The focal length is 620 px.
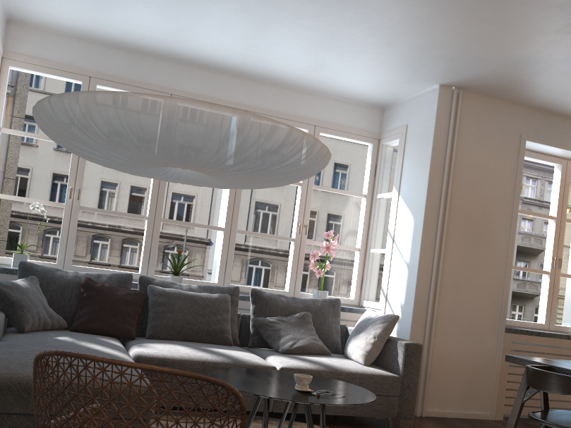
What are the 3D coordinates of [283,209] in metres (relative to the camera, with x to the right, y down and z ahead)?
(-0.20, -0.36, 56.12)

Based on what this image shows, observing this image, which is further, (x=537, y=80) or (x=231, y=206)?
(x=231, y=206)

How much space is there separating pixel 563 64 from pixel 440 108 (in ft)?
3.38

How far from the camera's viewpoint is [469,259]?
5.39 metres

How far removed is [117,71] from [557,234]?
14.2ft

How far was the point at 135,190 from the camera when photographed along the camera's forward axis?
59094mm

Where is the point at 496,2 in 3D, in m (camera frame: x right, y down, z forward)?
(1.26, -1.26, 3.83)

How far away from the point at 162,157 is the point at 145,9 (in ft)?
7.28

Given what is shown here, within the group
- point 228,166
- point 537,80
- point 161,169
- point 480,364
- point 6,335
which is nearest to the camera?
point 228,166

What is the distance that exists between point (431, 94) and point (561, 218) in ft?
6.10

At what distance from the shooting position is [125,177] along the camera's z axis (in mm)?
59219

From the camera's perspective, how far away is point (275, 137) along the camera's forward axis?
2.65 m

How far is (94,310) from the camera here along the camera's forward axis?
4377 millimetres

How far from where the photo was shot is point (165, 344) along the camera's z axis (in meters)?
4.26

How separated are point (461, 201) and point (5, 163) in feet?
194

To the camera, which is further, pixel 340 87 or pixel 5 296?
pixel 340 87

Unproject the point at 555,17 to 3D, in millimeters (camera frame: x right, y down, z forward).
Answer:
(1650, -1197, 3938)

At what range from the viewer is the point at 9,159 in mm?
57709

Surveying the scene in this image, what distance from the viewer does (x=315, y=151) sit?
2.88m

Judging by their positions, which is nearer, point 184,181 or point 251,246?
point 184,181

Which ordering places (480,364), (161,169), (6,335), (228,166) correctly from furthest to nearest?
1. (480,364)
2. (6,335)
3. (161,169)
4. (228,166)

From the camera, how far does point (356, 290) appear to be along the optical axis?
6.05 metres

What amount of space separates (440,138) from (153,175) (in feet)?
9.52
